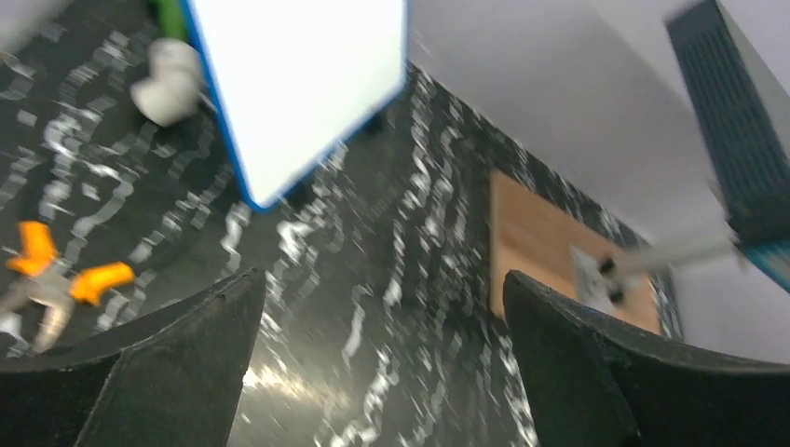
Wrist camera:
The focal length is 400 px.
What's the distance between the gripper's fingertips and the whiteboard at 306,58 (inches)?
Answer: 10.1
